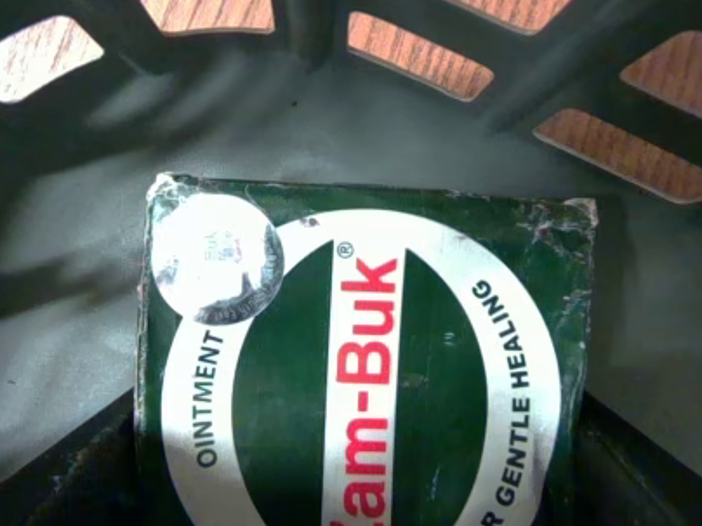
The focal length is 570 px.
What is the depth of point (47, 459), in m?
0.070
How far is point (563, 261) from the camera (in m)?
0.070
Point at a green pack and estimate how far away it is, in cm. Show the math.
Location: (365, 311)
Edge pixels: (139, 349), (585, 376)
Apparent size = √((585 - 139)² + (376 - 349)²) = 447 px
True size ≈ 5.6 cm
Distance = focal length × true size / apparent size = 570 × 5.6 / 447 = 7.1 cm
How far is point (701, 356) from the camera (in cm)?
9.6
